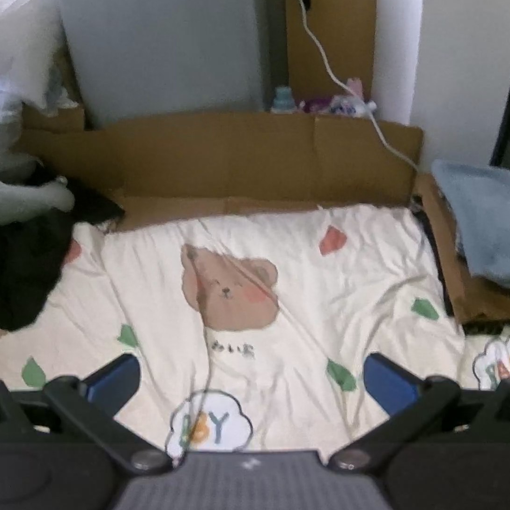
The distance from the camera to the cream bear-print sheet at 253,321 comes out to 58cm.
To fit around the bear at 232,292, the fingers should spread 17cm.
